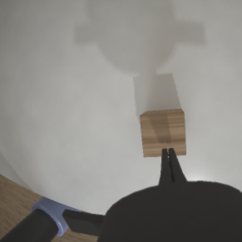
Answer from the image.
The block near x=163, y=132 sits sixteen centimetres from the camera.
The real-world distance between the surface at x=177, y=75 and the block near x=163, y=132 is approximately eight centimetres.
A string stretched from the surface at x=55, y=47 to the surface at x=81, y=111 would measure twelve centimetres.
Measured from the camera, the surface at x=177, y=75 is nineteen centimetres away.
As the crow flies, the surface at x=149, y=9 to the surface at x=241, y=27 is thirteen centimetres.
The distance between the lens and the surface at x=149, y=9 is eighteen centimetres.
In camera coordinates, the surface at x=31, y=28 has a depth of twenty-five centimetres.
